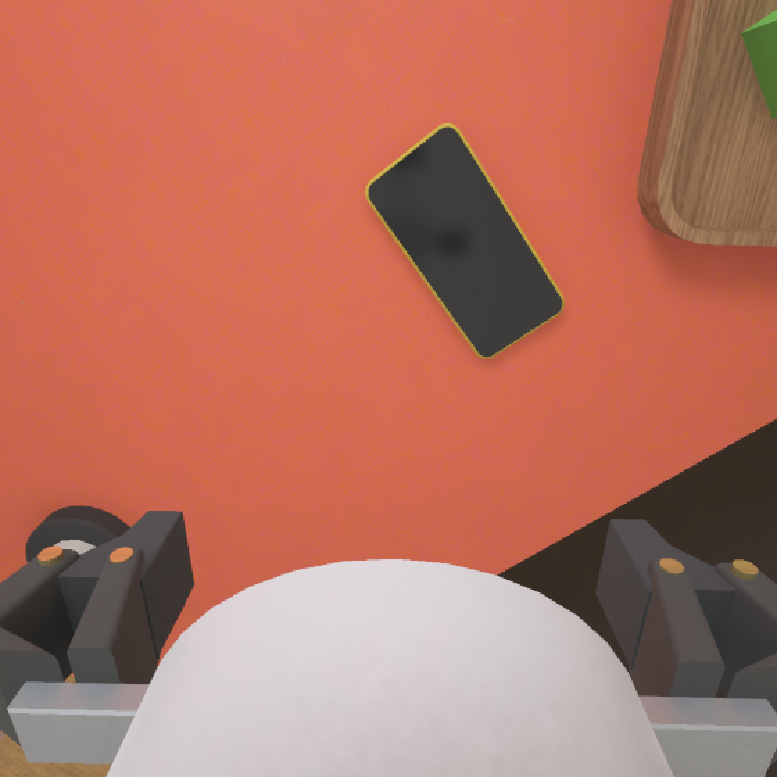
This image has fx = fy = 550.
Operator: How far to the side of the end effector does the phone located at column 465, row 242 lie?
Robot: right: 4.4 centimetres
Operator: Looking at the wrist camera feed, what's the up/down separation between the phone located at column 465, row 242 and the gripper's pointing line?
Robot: up: 3.9 centimetres
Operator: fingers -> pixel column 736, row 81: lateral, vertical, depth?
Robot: right: 20.0 centimetres, then up: 13.2 centimetres, then forward: 26.7 centimetres
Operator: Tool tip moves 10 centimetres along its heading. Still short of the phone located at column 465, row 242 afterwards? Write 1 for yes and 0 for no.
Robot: 1
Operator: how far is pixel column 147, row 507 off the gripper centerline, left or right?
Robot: left: 20.7 centimetres
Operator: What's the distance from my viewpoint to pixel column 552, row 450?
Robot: ~43.2 centimetres
